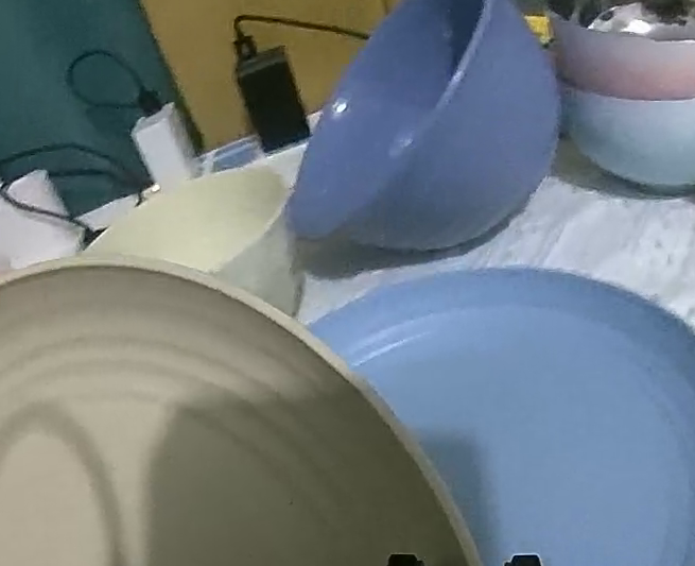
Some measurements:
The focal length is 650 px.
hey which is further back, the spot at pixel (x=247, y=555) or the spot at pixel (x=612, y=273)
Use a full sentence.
Ranking the spot at pixel (x=247, y=555) and the spot at pixel (x=612, y=273) by depth, the farther comes out as the spot at pixel (x=612, y=273).

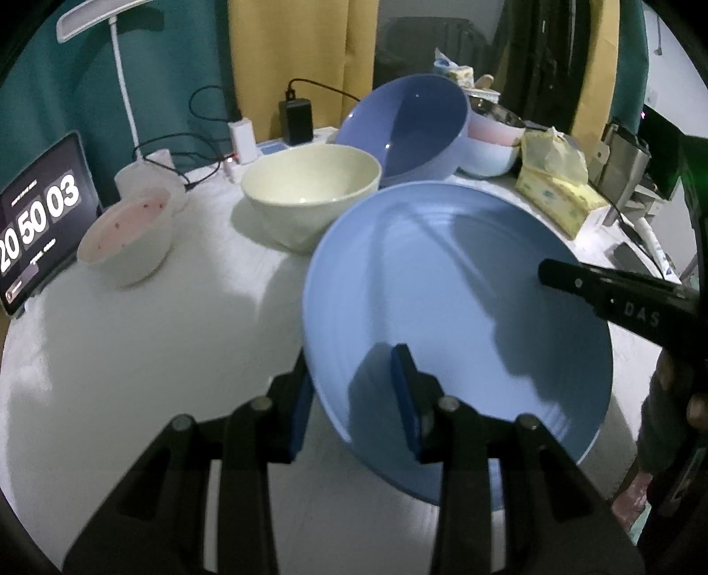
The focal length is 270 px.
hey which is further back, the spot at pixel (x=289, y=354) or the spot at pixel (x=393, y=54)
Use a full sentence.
Ranking the spot at pixel (x=289, y=354) and the spot at pixel (x=393, y=54) by depth, the farther comes out as the spot at pixel (x=393, y=54).

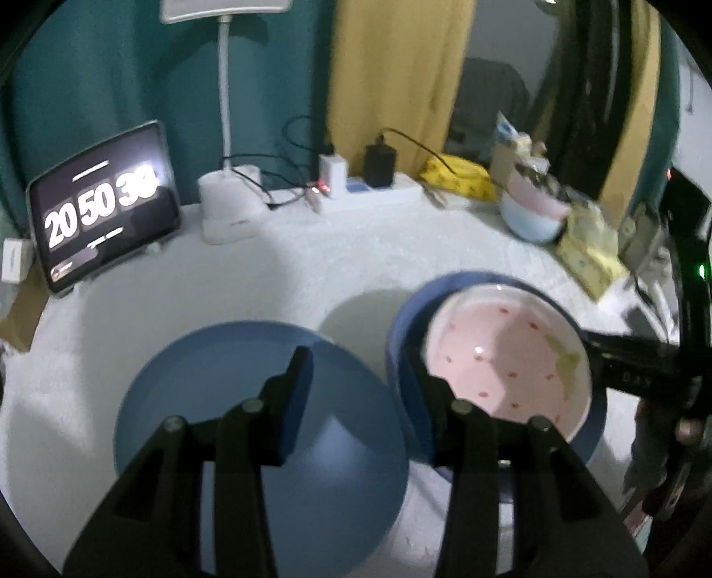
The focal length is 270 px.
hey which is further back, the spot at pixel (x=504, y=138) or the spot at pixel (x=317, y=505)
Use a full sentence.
Ranking the spot at pixel (x=504, y=138) and the spot at pixel (x=317, y=505) by depth, the farther comes out as the spot at pixel (x=504, y=138).

